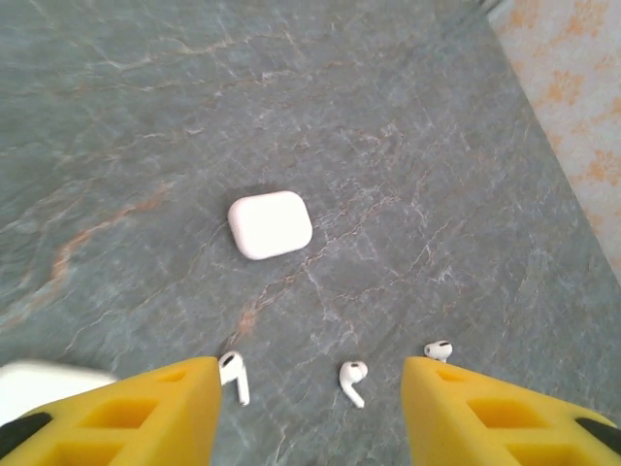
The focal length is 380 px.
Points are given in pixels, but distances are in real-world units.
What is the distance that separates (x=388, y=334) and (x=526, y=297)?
0.21 m

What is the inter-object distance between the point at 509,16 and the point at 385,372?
0.65 m

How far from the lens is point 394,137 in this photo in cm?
39.4

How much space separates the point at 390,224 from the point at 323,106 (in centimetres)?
12.6

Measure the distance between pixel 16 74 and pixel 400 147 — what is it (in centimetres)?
31.9

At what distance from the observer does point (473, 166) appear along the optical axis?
451 millimetres

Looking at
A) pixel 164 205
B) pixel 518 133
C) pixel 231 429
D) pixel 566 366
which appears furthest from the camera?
pixel 518 133

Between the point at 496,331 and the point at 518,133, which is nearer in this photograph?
the point at 496,331

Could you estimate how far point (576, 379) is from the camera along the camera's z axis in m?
0.42

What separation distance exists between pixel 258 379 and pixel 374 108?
28.5cm

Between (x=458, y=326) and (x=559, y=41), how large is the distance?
52.1 centimetres

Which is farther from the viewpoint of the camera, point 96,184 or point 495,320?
point 495,320

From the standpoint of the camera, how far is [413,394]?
80mm

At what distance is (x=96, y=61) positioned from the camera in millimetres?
258

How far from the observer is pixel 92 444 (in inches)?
2.21

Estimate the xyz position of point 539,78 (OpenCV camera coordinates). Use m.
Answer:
(0.385, -0.256, 0.621)

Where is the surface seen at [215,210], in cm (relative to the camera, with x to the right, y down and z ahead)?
(-6.3, -1.7, 26.7)

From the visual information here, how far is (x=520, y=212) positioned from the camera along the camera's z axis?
473mm

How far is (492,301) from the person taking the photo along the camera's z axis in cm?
39.0

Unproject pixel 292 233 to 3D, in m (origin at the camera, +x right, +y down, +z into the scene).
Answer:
(-0.009, 0.000, 0.270)

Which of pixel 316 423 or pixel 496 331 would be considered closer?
pixel 316 423

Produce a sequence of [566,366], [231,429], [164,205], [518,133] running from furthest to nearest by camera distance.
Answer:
[518,133], [566,366], [164,205], [231,429]

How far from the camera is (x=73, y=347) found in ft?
0.66
